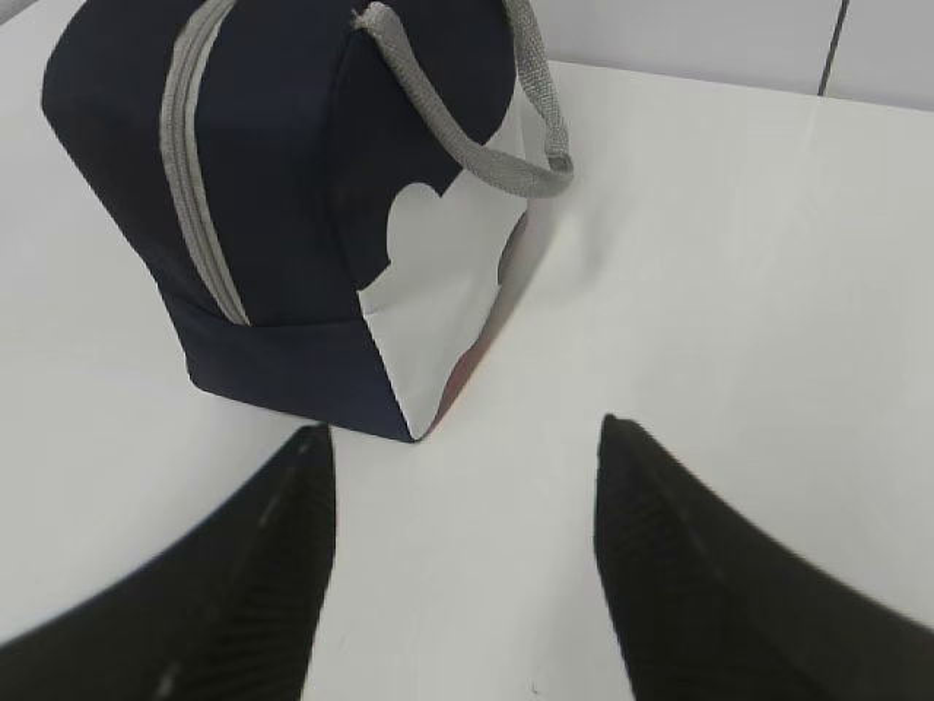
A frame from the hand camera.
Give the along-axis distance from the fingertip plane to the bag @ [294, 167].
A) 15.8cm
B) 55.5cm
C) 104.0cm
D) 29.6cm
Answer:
A
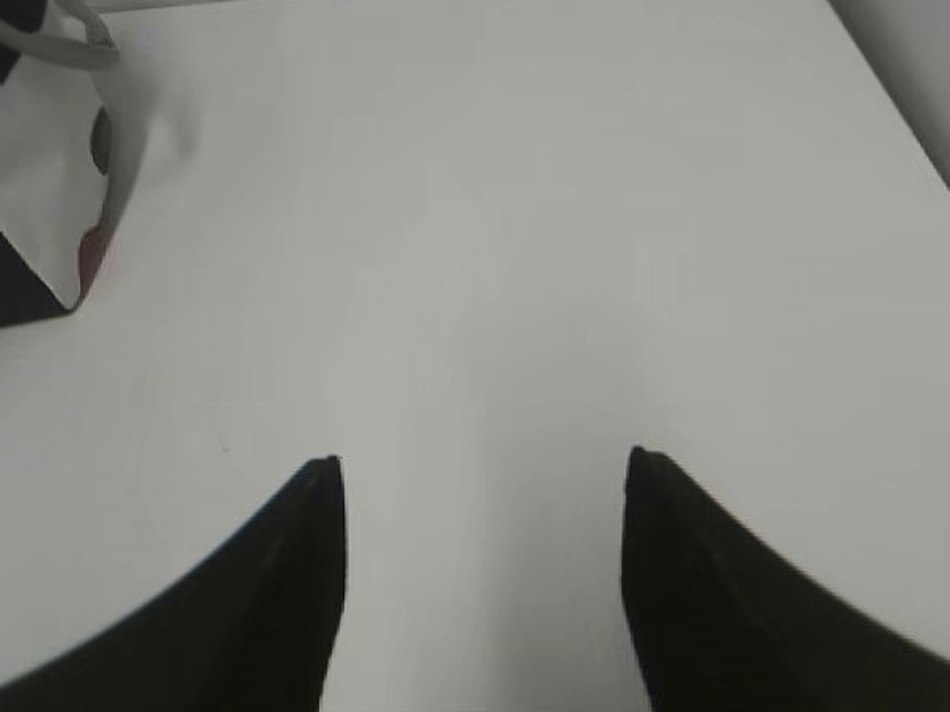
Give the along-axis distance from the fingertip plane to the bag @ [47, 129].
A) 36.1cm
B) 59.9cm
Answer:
A
